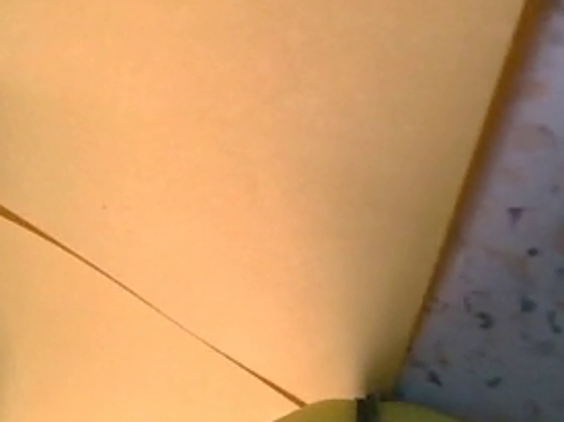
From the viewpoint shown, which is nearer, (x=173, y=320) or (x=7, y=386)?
(x=173, y=320)

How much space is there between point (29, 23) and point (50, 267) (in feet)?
0.120

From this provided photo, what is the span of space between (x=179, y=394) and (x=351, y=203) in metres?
0.045

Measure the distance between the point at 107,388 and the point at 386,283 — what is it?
0.185ft

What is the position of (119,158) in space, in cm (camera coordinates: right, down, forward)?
(-2.1, -0.7, 10.6)

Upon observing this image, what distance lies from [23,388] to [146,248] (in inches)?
1.82

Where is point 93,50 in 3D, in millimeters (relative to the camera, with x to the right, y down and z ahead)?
(-24, -20, 102)

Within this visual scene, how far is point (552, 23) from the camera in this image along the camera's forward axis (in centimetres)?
6.7

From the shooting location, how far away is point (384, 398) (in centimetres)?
9.4

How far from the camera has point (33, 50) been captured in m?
0.109

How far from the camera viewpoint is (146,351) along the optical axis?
11.7 centimetres

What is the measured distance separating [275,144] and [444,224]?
0.021m

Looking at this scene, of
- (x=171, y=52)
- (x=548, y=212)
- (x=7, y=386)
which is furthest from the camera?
(x=7, y=386)

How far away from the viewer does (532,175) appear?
73 mm

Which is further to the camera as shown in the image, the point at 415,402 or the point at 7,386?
the point at 7,386

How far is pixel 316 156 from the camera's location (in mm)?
87

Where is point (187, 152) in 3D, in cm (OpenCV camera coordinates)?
(-1.1, -0.7, 9.9)

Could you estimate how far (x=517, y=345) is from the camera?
81 millimetres

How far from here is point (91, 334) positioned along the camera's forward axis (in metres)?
0.124

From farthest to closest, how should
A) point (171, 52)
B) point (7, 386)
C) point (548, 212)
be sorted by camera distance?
point (7, 386) > point (171, 52) > point (548, 212)

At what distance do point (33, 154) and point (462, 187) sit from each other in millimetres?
66

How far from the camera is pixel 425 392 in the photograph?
9.0cm

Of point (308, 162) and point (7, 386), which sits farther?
point (7, 386)
